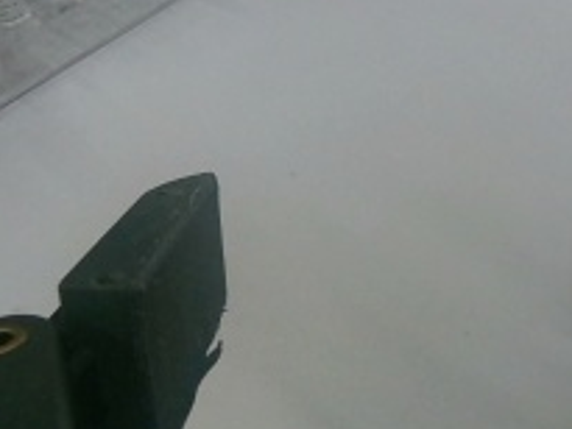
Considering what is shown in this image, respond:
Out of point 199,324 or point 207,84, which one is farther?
point 207,84

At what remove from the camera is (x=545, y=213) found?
0.711ft

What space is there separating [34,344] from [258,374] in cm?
13.1

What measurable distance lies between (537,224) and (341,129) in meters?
0.093

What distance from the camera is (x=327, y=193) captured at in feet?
0.791

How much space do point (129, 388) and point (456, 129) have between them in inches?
8.18

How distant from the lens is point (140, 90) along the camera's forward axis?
30.3cm

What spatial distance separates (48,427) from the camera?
0.059 m

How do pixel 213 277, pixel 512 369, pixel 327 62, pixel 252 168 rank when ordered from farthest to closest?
pixel 327 62 → pixel 252 168 → pixel 512 369 → pixel 213 277

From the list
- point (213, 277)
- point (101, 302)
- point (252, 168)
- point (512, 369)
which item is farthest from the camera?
point (252, 168)

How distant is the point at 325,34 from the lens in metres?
0.312

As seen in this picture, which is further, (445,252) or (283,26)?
(283,26)

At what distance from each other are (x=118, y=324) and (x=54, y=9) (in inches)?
10.78

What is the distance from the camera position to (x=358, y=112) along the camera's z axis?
26.9cm

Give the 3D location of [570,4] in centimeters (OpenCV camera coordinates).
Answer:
(14.8, -11.0, 29.9)

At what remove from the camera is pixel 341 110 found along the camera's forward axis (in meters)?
0.272

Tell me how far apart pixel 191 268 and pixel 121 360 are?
0.018 meters

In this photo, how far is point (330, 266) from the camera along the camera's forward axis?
21.8 cm

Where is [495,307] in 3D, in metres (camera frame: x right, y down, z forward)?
(0.070, 0.031, 0.195)

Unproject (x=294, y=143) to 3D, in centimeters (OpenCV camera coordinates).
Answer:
(0.4, -3.0, 26.2)

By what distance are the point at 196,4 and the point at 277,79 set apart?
8.7 cm

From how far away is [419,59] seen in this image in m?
0.287

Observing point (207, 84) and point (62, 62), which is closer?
point (207, 84)
